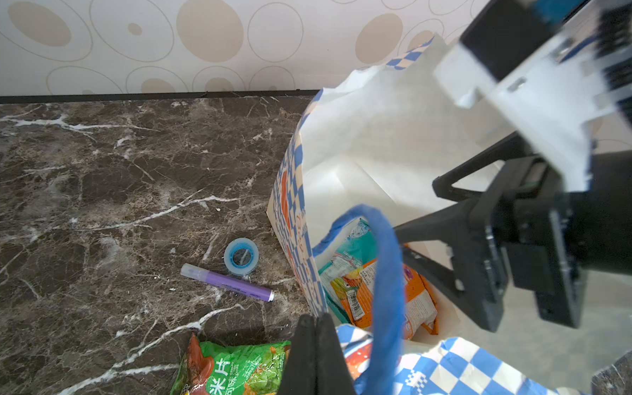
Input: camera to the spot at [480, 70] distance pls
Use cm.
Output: 12.0
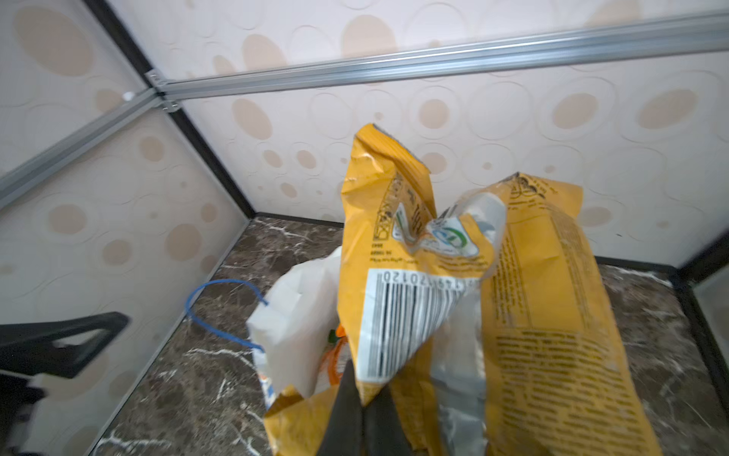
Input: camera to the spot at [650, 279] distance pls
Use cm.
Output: 53.7
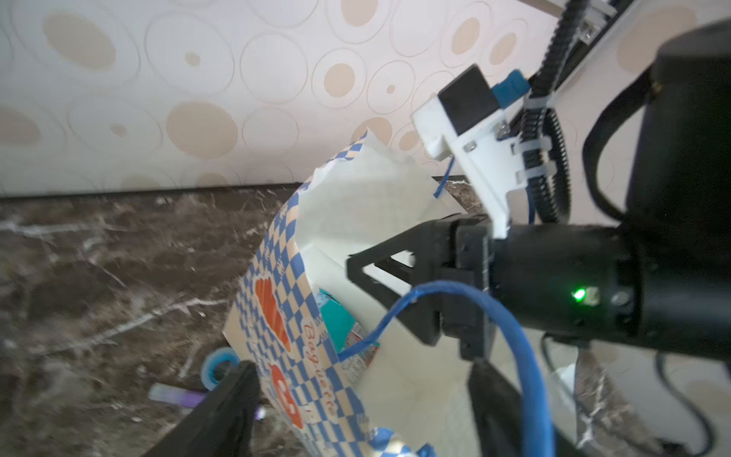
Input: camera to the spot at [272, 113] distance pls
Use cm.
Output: 45.9
